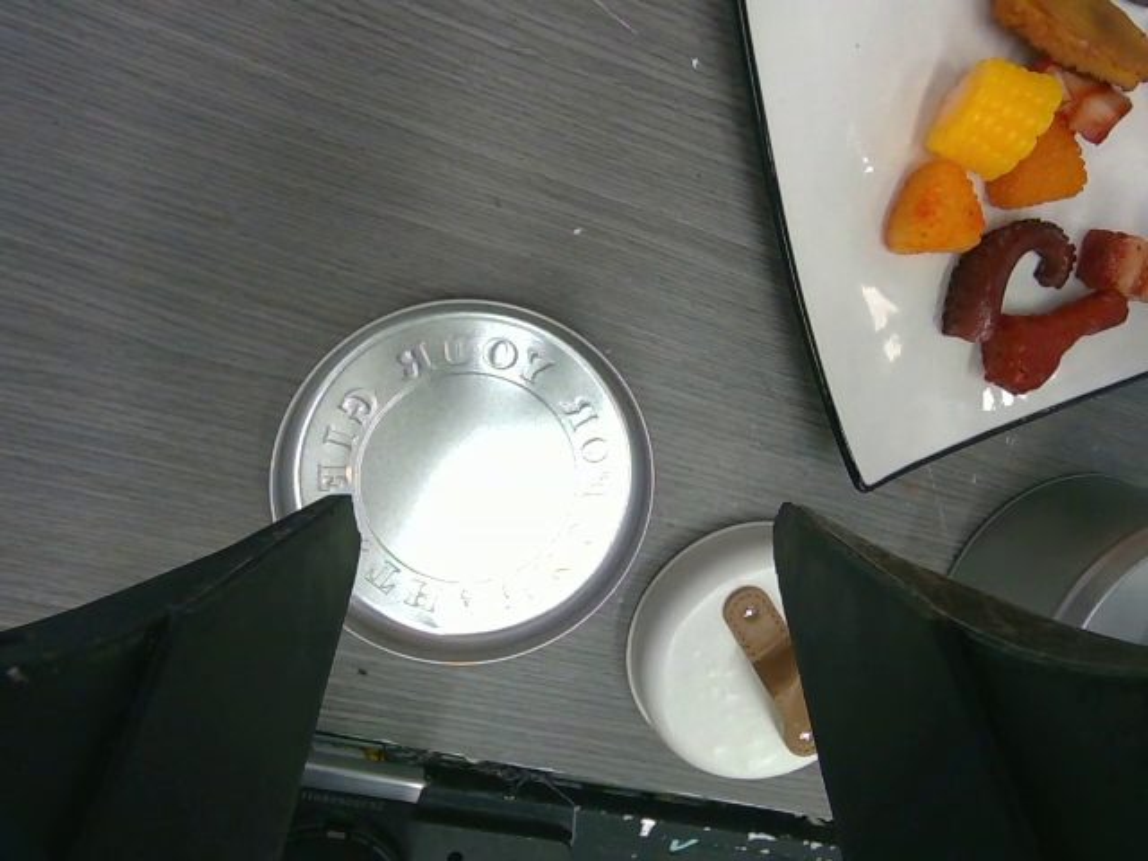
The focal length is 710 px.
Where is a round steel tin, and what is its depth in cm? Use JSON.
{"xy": [485, 438], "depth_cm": 26.6}
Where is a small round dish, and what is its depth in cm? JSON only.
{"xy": [695, 686], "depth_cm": 27.4}
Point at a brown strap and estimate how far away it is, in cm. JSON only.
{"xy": [759, 628], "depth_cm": 27.1}
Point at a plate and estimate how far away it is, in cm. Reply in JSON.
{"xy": [851, 76], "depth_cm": 24.8}
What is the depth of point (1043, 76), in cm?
23.5
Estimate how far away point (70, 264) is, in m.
0.231
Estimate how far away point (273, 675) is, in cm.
10.7
